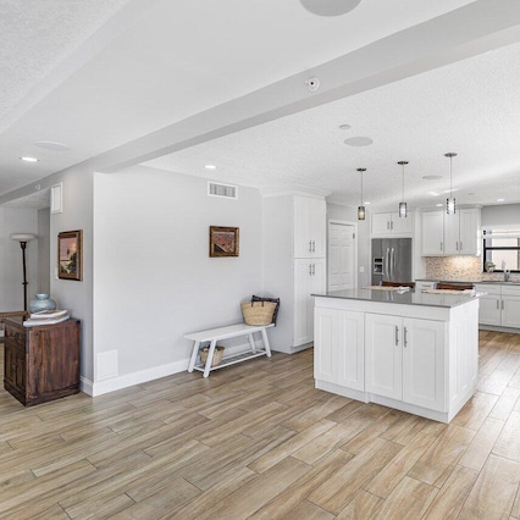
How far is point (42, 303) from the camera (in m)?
4.062
